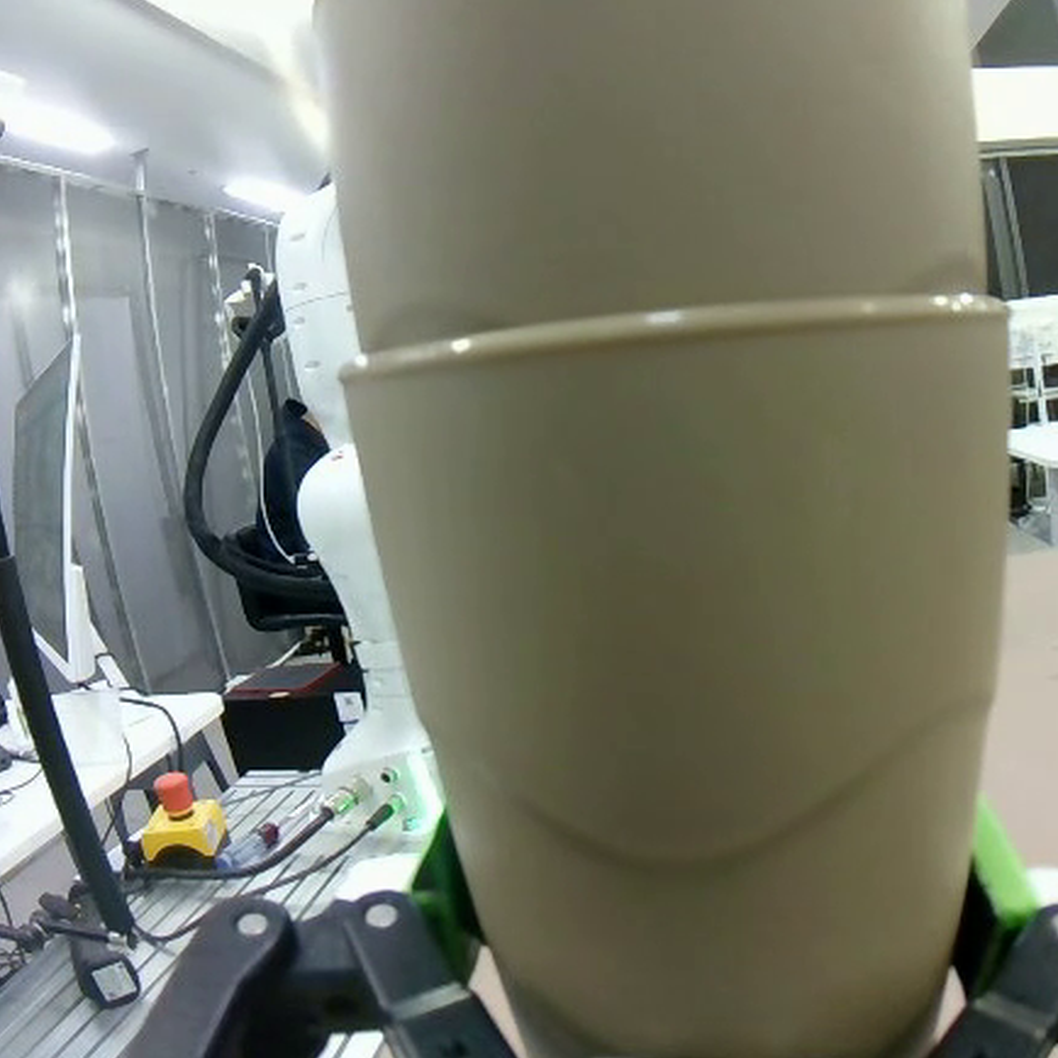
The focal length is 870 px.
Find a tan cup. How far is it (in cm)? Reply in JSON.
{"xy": [691, 544], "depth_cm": 6.6}
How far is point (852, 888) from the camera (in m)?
0.08
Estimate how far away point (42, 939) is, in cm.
50.8
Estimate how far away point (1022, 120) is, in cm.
513.4
